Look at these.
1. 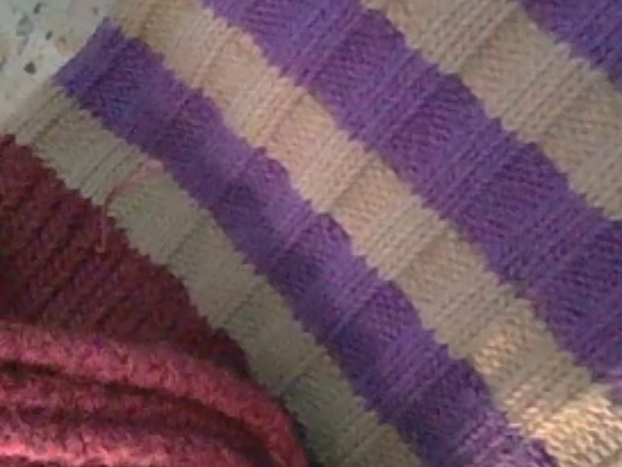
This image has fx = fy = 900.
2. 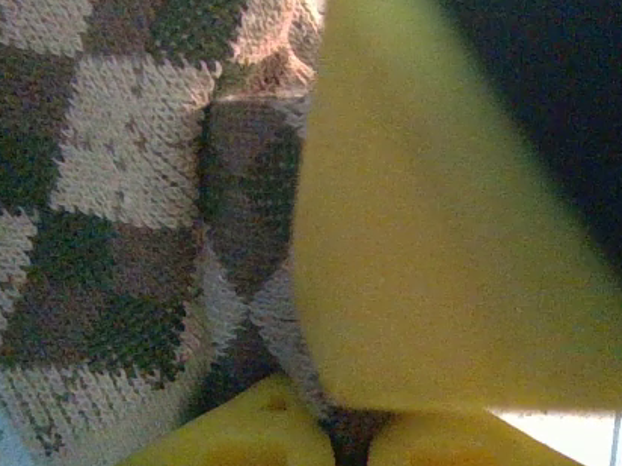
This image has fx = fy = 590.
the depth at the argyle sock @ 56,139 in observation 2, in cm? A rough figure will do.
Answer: 9 centimeters.
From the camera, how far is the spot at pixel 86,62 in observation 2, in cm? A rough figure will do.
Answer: 9 centimeters.
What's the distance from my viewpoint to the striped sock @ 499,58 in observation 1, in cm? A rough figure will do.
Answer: 9 centimeters.
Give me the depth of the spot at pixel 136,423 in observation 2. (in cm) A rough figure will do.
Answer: 10 centimeters.
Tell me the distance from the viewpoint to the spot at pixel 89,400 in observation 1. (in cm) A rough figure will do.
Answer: 9 centimeters.
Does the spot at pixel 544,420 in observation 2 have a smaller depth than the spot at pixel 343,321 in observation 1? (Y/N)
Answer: N.
